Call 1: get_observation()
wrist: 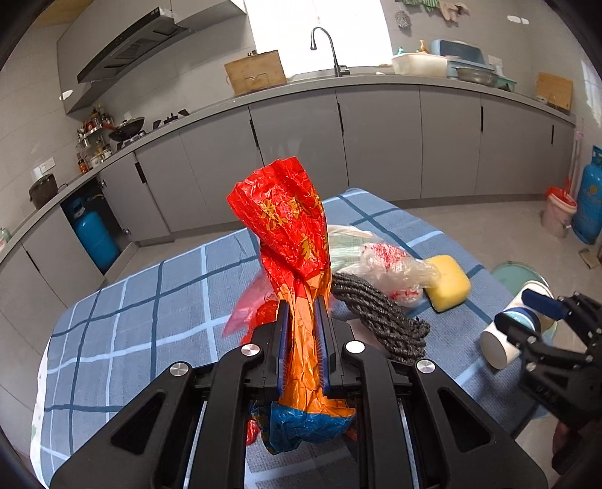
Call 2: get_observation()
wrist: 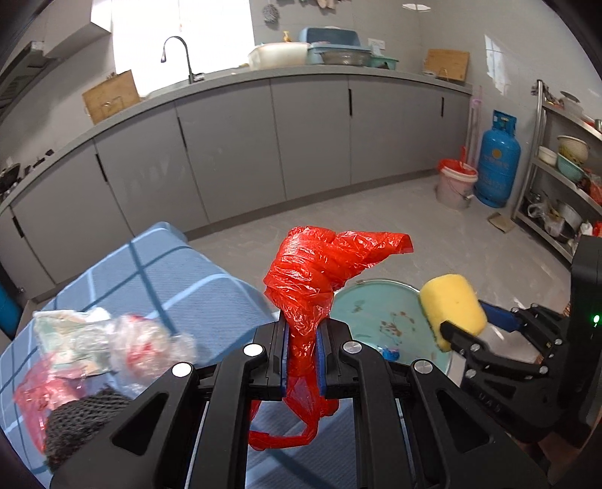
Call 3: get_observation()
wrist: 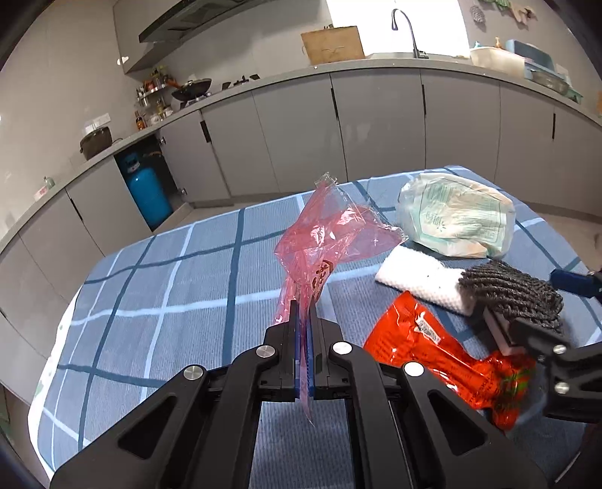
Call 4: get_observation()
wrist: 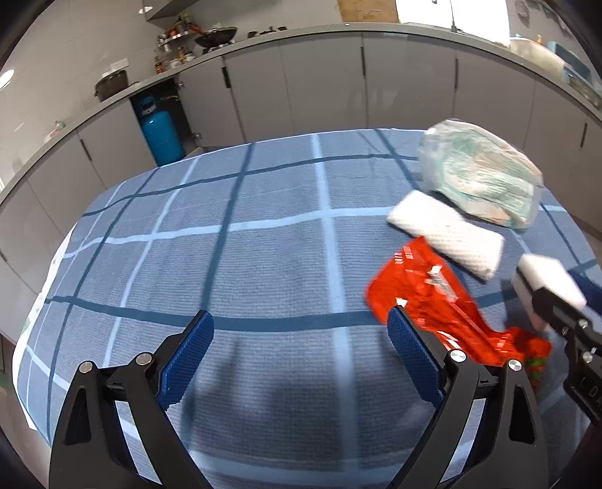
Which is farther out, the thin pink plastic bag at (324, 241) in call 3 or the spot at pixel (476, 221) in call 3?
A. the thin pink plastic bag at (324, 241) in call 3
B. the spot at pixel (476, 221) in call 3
B

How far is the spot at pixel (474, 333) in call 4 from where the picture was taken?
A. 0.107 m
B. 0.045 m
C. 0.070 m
A

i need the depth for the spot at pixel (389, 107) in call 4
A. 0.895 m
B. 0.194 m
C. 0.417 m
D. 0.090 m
A

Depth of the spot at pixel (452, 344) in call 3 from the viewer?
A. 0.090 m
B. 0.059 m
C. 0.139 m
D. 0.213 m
C

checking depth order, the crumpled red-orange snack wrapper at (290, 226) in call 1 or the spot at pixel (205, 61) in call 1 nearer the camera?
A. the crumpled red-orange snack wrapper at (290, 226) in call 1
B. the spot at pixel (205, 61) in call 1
A

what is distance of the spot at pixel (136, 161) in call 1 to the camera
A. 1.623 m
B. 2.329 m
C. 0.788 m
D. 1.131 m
D

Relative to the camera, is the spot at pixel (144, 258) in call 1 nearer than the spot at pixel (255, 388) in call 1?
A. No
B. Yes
A

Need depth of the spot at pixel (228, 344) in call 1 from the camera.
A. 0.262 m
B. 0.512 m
A

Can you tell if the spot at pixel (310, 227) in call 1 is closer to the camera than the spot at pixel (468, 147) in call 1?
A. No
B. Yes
B

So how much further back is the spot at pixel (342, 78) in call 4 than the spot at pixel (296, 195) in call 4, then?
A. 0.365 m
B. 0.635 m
B

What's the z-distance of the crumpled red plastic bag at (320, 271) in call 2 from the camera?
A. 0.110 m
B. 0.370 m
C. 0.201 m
A

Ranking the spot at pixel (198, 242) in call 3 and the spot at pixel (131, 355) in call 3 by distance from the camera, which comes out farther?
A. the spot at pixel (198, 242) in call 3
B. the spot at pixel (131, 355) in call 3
A

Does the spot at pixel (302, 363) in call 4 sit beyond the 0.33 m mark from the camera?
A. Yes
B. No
B

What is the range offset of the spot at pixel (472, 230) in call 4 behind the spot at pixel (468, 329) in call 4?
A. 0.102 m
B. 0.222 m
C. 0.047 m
C

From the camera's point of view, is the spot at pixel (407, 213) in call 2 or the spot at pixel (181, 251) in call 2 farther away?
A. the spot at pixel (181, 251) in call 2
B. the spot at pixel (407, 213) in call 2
B

